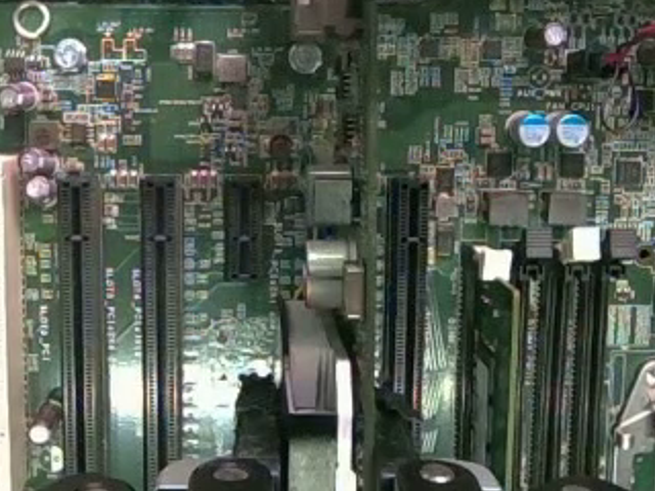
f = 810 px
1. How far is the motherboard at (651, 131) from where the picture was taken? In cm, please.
20.8 cm
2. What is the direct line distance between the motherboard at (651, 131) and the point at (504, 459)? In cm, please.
9.0 cm
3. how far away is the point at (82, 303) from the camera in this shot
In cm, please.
20.3 cm
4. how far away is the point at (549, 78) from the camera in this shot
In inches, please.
8.0 in
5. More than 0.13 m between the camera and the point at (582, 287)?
yes
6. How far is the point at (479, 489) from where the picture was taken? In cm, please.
10.6 cm
